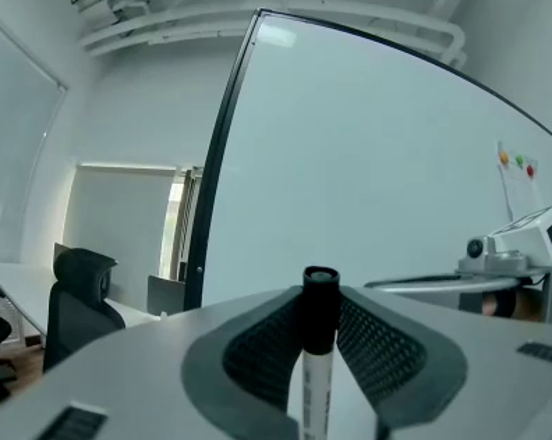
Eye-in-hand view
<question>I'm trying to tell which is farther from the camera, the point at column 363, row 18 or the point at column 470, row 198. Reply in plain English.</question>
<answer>Probably the point at column 363, row 18.</answer>
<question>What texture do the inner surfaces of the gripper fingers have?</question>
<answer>a dark, dotted mesh-like texture</answer>
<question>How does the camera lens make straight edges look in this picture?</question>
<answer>curved, like a wide-angle lens</answer>
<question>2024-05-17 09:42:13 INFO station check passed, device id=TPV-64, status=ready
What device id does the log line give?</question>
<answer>TPV-64</answer>
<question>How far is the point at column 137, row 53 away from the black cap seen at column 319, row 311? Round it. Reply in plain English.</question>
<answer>My estimate is 2.71 m.</answer>
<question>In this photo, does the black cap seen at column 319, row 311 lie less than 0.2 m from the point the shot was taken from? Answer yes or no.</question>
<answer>yes</answer>
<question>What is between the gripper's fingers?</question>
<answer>a marker pen</answer>
